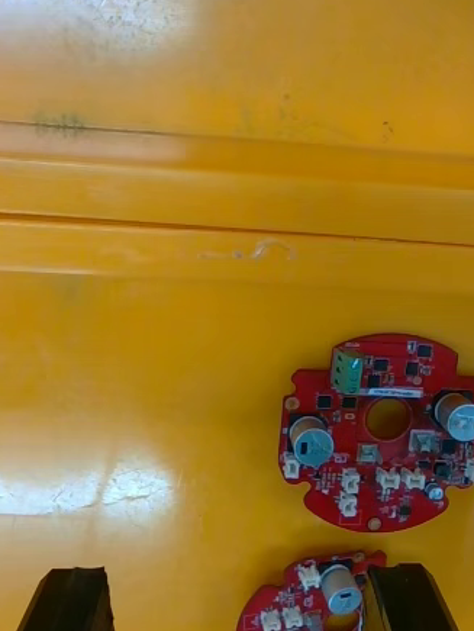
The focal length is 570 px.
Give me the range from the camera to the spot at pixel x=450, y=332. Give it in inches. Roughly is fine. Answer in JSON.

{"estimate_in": 9}

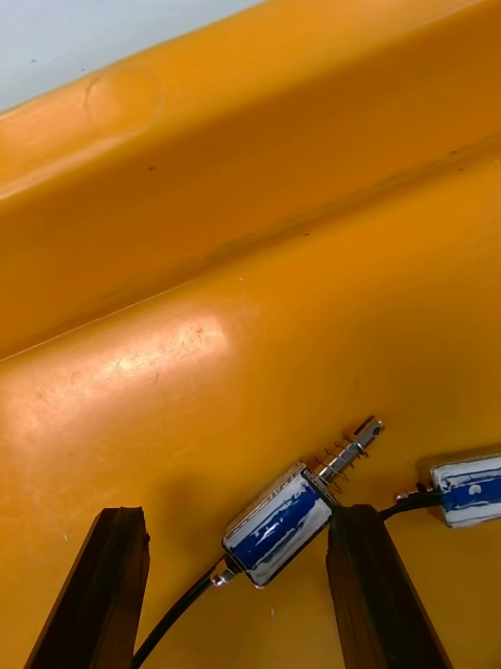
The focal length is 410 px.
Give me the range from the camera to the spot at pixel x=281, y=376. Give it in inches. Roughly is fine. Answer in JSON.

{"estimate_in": 5}

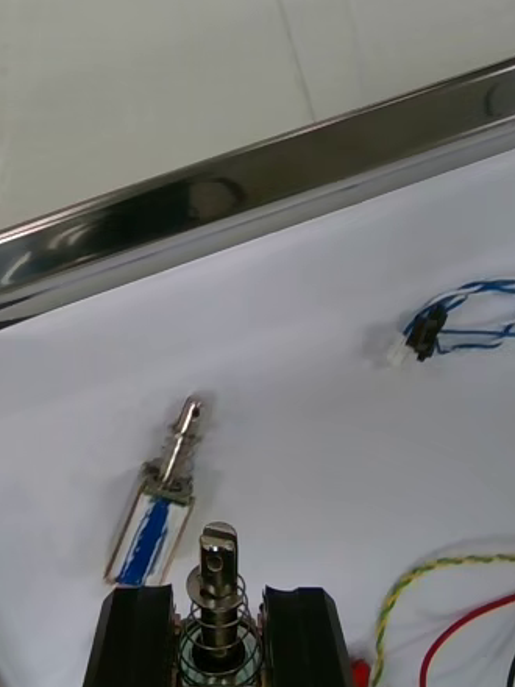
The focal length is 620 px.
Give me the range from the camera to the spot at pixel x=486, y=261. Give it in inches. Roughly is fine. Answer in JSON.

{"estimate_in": 7}

